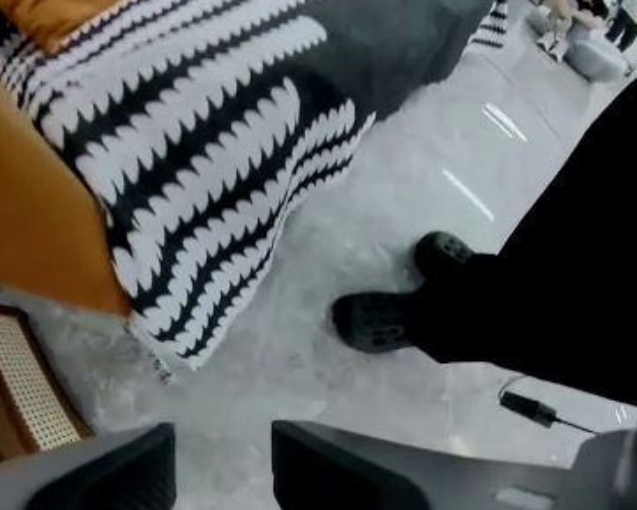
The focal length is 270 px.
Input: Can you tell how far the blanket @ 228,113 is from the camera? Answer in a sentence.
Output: The camera sees the blanket @ 228,113 at a depth of 0.234 m.
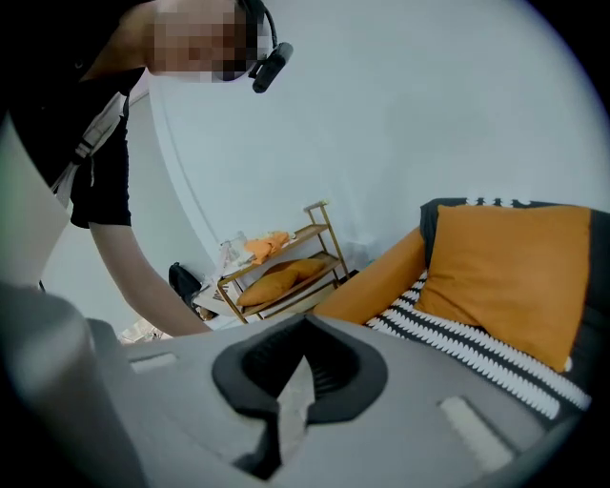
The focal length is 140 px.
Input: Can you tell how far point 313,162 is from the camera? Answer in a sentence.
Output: The camera sees point 313,162 at a depth of 0.997 m.
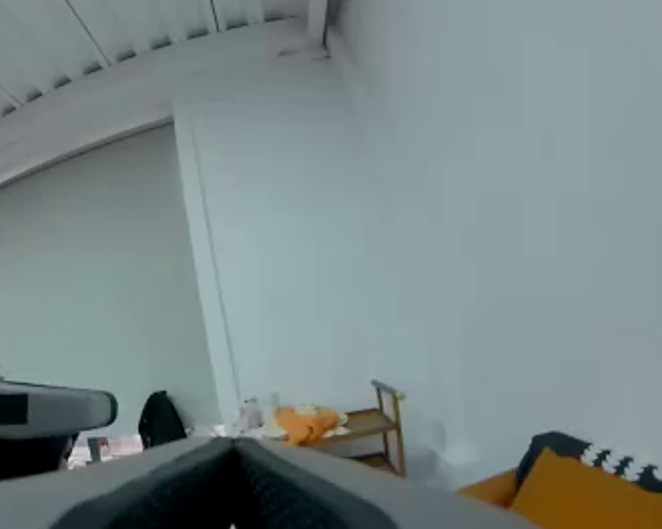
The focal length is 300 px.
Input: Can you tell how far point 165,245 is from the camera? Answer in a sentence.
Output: The camera sees point 165,245 at a depth of 1.559 m.
